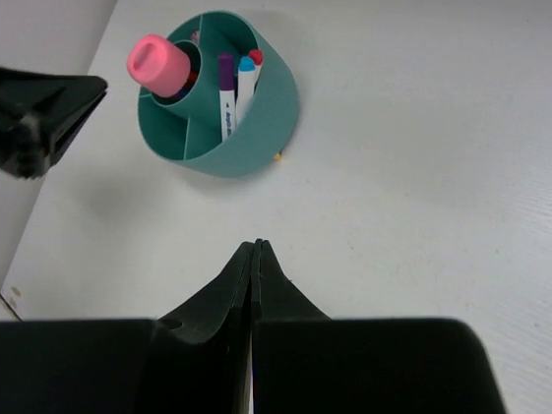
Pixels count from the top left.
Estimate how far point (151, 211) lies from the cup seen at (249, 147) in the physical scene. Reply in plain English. Close to 20.2 centimeters.
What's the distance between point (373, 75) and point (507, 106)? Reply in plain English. My estimate is 11.9 centimeters.
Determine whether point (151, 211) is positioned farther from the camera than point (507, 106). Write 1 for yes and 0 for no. 1
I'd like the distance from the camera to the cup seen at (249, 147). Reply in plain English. About 35.1 centimeters from the camera.
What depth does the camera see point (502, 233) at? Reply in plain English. It's 29.6 centimeters away.
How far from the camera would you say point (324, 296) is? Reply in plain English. It's roughly 35.8 centimeters from the lens.
